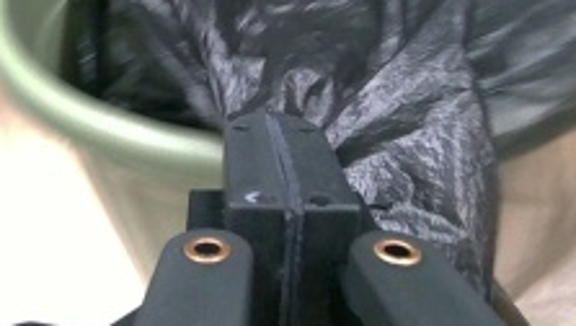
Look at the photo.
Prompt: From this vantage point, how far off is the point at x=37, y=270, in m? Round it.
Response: Around 0.33 m.

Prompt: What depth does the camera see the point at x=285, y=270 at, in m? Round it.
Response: About 0.08 m from the camera.

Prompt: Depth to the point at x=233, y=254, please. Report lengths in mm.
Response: Close to 70 mm.

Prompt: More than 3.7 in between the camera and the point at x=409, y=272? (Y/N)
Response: N.

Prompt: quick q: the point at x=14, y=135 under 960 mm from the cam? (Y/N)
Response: Y.

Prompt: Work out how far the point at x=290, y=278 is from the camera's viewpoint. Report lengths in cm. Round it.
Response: Approximately 8 cm.

